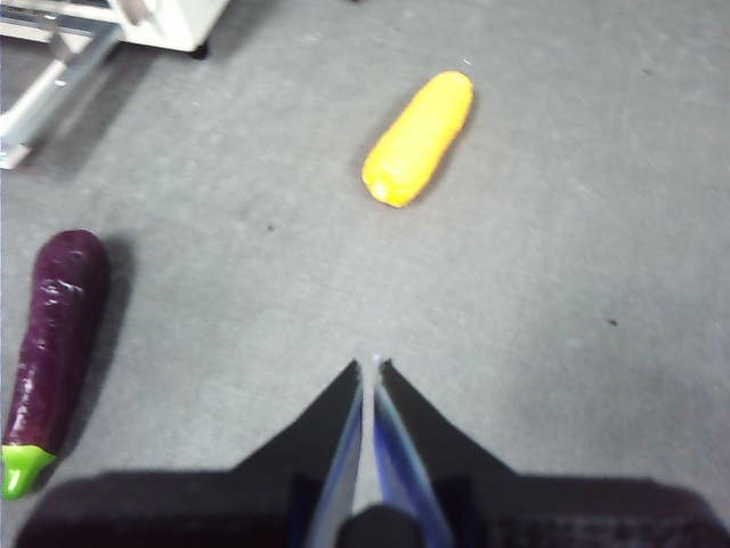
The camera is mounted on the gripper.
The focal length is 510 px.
### If the eggplant and the yellow fruit located at <402, 162> swapped places, which one would move leftward in the picture, the eggplant or the yellow fruit located at <402, 162>? Answer in JSON.
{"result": "the yellow fruit"}

### If this image were projected onto a thin translucent screen, which side of the yellow fruit located at <402, 162> would the eggplant seem to be on, left or right, to someone standing beside the projector? Answer in JSON.
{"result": "left"}

### If this picture were rotated 90 degrees counterclockwise, which of the eggplant or the yellow fruit located at <402, 162> would be further left? Answer in JSON.
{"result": "the yellow fruit"}

